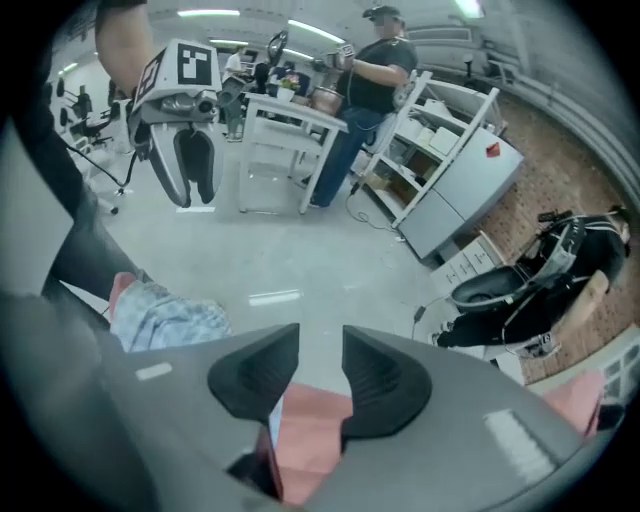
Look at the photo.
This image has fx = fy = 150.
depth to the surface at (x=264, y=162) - 5.3 feet
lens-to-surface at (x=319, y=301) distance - 2.9 feet
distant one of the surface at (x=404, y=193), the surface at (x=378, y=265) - the surface at (x=404, y=193)
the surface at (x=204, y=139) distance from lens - 0.4 feet
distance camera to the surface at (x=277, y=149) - 6.5 feet
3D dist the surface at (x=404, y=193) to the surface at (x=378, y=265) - 4.5 feet
